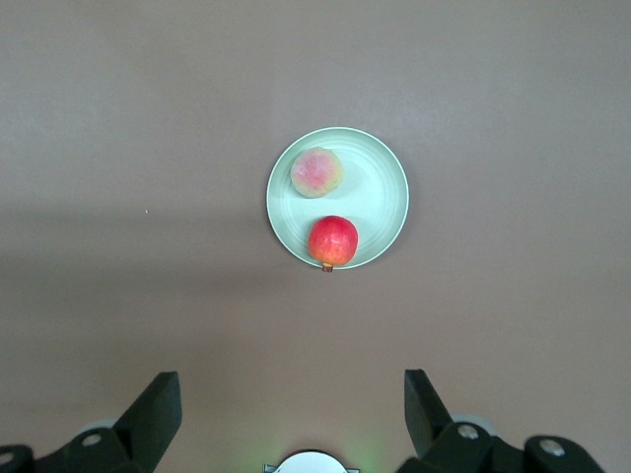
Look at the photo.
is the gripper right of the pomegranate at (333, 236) no
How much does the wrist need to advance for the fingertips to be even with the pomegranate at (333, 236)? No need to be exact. about 41 centimeters
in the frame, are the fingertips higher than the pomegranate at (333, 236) no
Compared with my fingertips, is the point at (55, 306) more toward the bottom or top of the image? top
